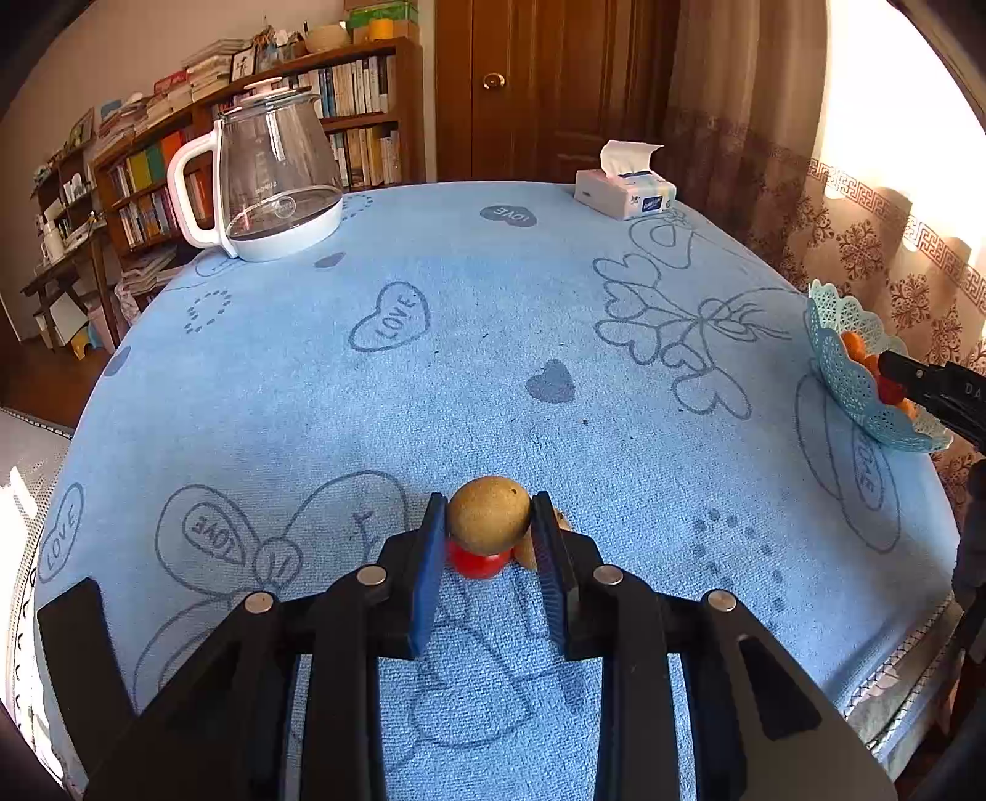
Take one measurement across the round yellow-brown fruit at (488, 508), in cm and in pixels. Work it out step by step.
True span ≈ 2.5 cm
Edges: (488, 476), (488, 555)
Span in the image = 555 − 476 = 79 px
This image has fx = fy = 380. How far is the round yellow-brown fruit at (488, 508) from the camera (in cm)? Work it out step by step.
Distance from the camera = focal length × true span / span in the image = 380 × 2.5 / 79 = 12.0 cm
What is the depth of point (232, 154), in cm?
26.3
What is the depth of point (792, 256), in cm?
63.5
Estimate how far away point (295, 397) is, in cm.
21.3
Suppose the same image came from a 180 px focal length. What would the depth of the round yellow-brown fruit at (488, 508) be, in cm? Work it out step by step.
Distance from the camera = focal length × true span / span in the image = 180 × 2.5 / 79 = 5.7 cm
